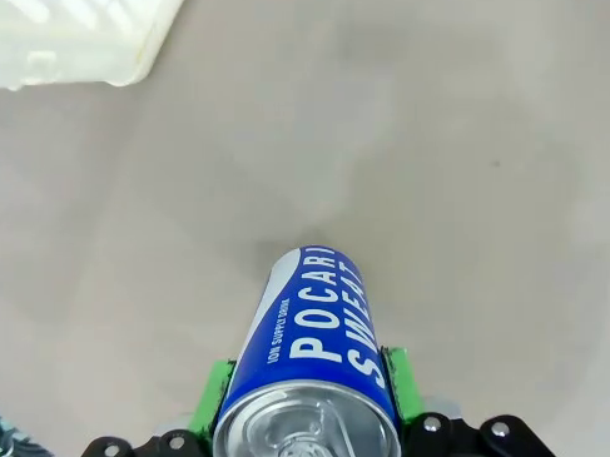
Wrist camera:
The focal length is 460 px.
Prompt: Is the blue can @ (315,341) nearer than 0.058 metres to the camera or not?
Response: no

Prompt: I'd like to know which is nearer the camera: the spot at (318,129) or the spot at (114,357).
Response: the spot at (318,129)

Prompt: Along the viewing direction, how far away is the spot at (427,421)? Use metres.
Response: 0.125 metres

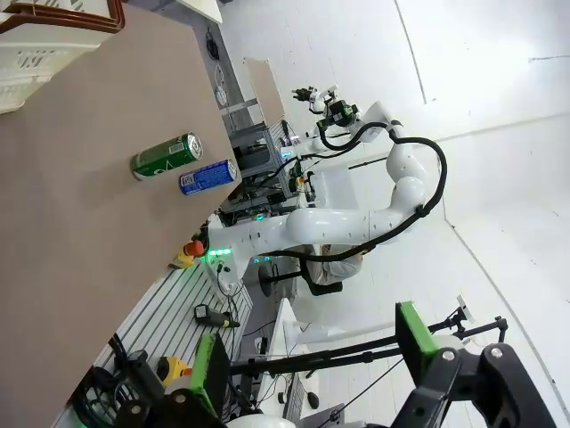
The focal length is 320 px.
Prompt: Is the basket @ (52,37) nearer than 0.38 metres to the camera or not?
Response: yes

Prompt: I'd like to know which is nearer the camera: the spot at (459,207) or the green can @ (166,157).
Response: the green can @ (166,157)

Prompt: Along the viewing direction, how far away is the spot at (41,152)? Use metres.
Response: 0.336 metres

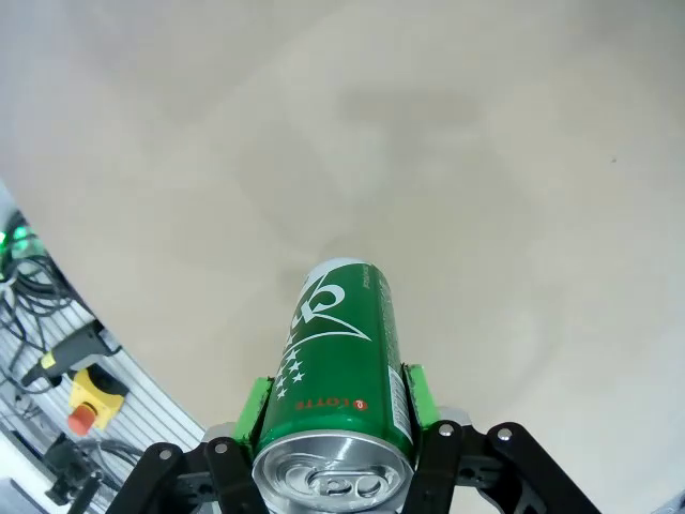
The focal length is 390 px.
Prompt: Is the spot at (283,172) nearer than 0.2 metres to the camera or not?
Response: no

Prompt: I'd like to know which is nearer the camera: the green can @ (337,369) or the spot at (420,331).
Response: the green can @ (337,369)

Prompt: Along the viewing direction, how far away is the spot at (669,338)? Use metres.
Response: 0.220 metres

